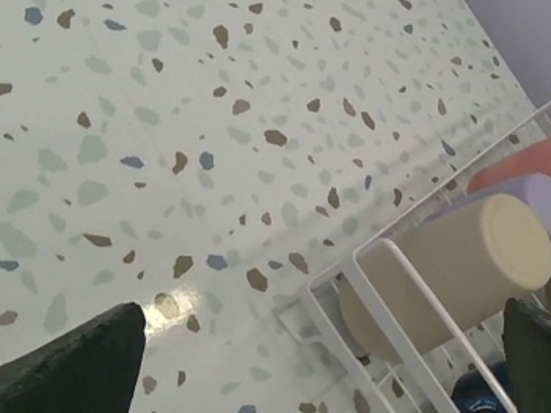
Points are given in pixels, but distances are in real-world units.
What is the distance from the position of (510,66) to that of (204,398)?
59.7 centimetres

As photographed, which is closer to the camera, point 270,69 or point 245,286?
point 245,286

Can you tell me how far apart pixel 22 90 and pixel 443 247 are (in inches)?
11.63

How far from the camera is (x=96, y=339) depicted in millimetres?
125

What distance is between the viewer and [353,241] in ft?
1.68

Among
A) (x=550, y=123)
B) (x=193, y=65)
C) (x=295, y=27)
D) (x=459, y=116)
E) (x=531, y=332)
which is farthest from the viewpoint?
(x=550, y=123)

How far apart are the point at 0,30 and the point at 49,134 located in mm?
83

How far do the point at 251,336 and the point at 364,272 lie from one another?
10.2cm

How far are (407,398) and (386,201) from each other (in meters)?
0.17

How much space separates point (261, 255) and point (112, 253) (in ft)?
0.35

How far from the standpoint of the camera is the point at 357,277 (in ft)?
1.20

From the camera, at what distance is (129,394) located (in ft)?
0.47

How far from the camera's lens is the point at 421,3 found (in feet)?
2.36

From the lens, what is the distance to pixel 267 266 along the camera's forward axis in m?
0.46

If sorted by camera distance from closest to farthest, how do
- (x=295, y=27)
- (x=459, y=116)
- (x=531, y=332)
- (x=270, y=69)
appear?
(x=531, y=332) → (x=270, y=69) → (x=295, y=27) → (x=459, y=116)

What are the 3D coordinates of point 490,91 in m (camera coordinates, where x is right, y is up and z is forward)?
(0.261, 0.139, 0.716)

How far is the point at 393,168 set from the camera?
22.59 inches

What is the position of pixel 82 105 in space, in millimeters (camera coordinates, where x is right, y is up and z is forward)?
(-133, 70, 447)

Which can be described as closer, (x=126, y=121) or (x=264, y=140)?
(x=126, y=121)

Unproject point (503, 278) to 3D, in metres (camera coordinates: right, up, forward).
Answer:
(0.126, -0.040, 0.326)

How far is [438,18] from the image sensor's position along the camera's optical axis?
2.385 ft

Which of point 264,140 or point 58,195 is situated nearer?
point 58,195

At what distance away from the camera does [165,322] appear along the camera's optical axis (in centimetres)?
40.9
